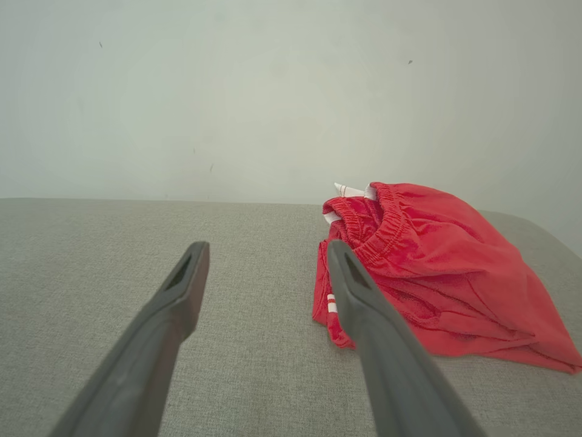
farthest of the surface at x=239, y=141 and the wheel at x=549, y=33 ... not visible
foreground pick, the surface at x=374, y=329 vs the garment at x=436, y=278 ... the surface at x=374, y=329
